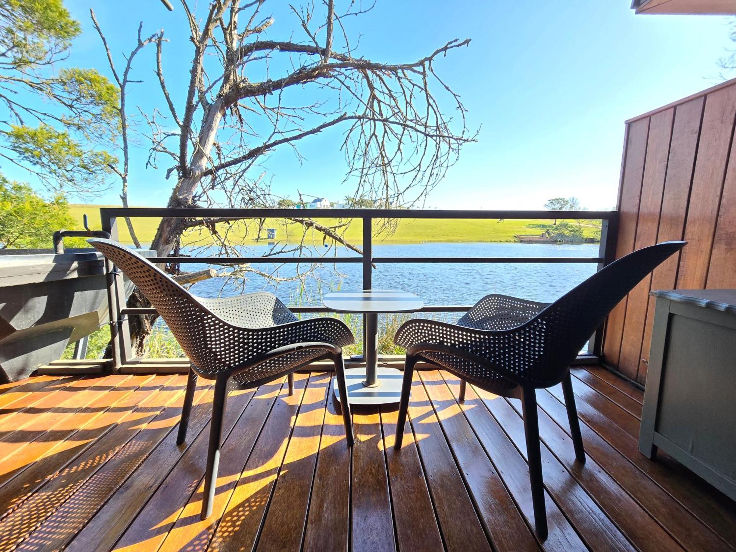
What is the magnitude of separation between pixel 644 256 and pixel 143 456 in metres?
1.97

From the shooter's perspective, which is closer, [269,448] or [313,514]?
[313,514]

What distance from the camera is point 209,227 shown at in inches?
135

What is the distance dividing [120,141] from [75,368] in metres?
3.63

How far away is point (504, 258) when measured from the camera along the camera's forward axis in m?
1.99

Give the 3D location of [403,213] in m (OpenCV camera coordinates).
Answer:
(0.22, -0.39, 1.85)

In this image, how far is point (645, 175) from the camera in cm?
184

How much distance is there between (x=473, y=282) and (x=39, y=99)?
7918mm

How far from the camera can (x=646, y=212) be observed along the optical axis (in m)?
1.82

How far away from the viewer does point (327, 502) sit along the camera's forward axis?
1.01 metres

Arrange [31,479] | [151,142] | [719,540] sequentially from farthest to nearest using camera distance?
1. [151,142]
2. [31,479]
3. [719,540]

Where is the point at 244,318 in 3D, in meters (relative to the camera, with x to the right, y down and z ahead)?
(-0.63, 0.22, 1.52)

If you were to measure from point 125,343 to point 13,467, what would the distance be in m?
0.93

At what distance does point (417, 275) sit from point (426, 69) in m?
3.63

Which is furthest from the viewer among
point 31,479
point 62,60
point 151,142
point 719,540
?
point 62,60

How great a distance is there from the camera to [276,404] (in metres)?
1.64

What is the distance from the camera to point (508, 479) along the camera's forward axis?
1110 mm

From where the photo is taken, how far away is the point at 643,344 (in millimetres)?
1803

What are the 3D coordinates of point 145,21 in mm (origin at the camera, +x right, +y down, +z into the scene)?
(-2412, -2755, 3229)

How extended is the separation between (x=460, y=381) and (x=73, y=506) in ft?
5.84

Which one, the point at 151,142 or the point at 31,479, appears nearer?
the point at 31,479

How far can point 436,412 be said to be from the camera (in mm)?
1560

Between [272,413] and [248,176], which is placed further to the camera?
[248,176]
